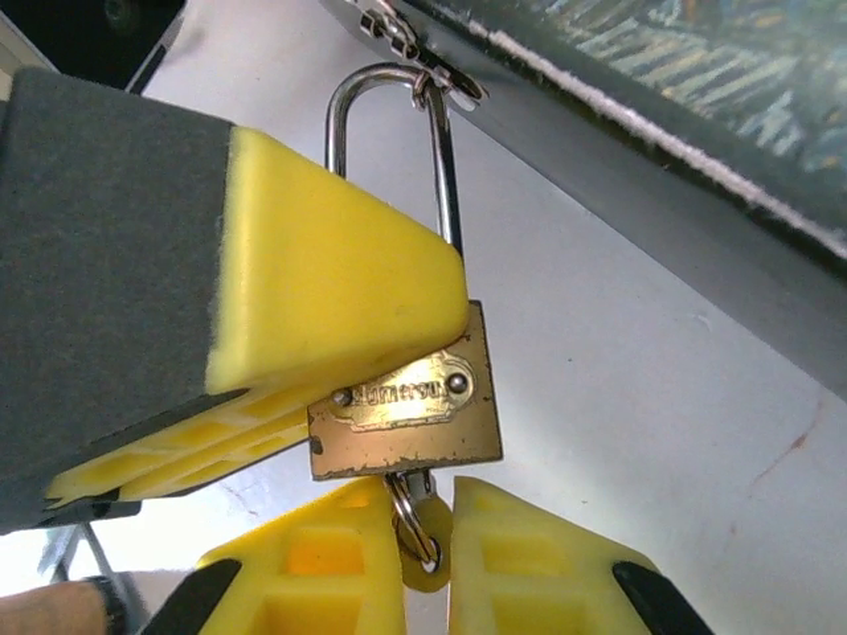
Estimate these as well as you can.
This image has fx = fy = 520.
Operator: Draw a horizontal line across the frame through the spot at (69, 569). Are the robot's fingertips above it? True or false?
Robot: True.
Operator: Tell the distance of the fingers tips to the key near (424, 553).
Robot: Roughly 1.3 cm.
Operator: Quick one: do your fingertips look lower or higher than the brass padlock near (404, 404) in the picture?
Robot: Lower.
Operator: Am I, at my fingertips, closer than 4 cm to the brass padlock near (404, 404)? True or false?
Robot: True
